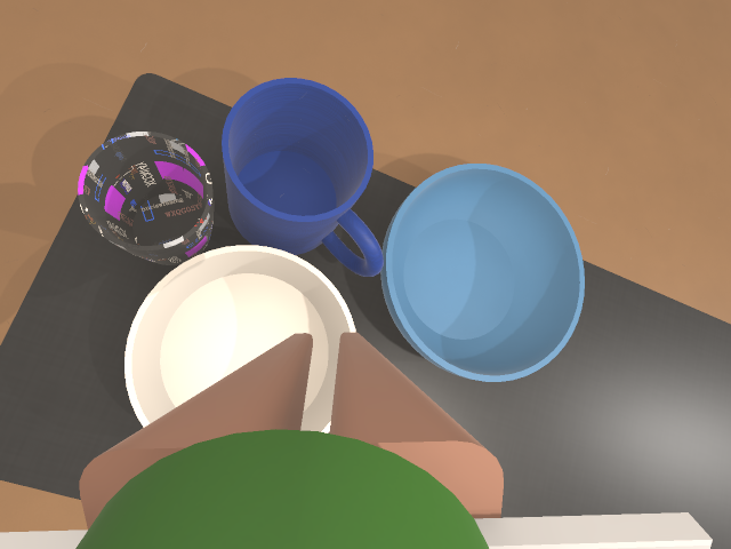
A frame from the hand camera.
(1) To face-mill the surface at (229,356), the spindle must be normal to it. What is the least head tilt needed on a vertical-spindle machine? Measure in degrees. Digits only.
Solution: 0
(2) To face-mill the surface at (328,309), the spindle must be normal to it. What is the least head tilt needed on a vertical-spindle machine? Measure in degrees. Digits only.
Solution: 82
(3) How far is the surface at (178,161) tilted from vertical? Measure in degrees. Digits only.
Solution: 3
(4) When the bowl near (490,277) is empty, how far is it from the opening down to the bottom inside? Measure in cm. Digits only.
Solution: 4.2
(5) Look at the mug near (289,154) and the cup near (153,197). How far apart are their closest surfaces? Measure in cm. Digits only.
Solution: 0.7
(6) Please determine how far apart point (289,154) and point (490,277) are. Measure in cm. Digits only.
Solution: 16.5
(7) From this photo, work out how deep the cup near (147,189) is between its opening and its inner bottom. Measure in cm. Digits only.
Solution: 7.0
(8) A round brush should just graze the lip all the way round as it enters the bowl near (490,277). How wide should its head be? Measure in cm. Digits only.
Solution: 13.0
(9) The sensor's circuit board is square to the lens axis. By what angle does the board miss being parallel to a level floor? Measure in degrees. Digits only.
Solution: 17
